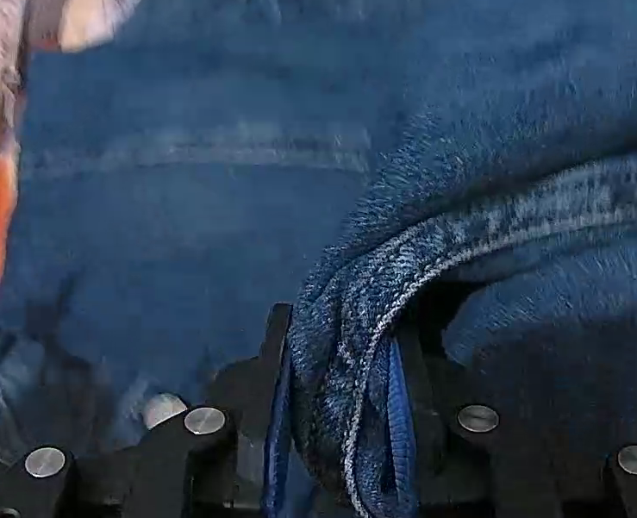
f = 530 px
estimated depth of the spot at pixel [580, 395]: 4.2 in.
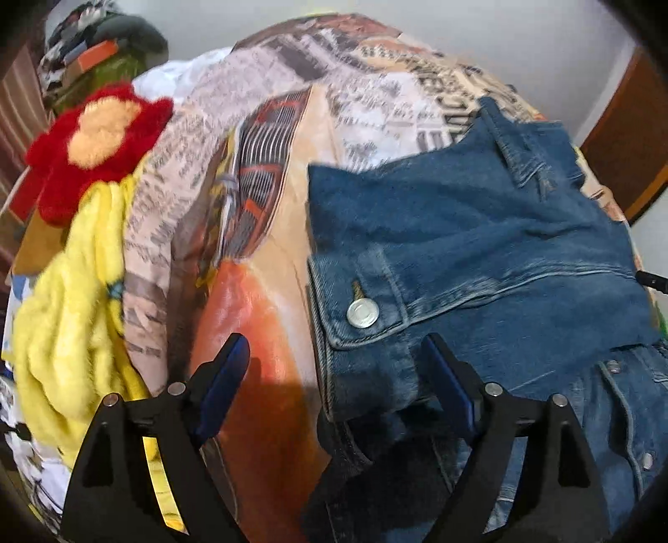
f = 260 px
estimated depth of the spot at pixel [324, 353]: 5.4 in.
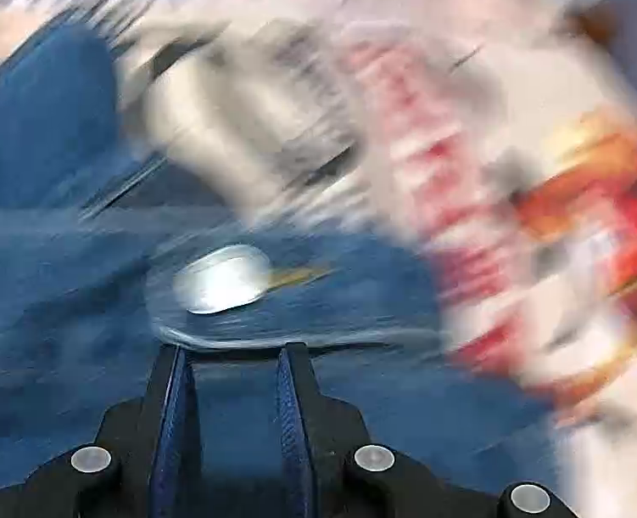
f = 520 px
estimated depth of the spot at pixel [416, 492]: 2.9 in.
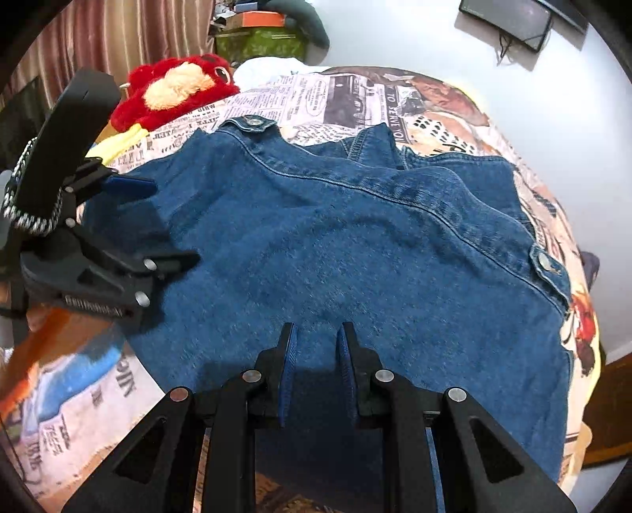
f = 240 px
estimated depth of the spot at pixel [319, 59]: 46.0 in.
